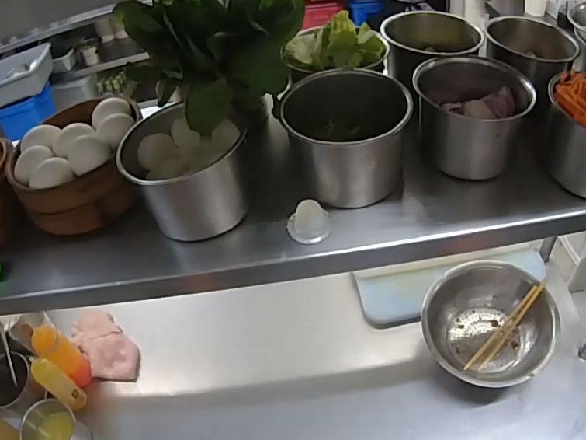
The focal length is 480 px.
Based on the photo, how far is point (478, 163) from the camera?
461 mm

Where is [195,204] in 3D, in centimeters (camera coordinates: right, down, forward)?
(-8.9, -1.4, 43.3)

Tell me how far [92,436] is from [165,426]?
0.147m

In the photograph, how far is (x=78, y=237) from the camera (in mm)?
487

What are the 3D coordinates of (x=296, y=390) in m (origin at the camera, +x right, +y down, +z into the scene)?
(0.007, 0.307, 0.824)

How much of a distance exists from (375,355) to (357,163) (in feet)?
1.696

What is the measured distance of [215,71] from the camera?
429mm

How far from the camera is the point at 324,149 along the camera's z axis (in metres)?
0.430

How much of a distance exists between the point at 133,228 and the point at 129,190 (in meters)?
0.058

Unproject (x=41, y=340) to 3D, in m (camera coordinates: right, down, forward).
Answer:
(-0.451, 0.213, 0.750)

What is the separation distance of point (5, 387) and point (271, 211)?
2.453 ft

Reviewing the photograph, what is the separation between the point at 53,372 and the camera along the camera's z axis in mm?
728

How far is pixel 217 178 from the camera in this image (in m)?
0.421

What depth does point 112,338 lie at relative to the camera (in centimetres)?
88.9

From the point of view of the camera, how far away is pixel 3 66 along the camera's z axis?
2302 mm

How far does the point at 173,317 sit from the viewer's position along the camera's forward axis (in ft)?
3.147
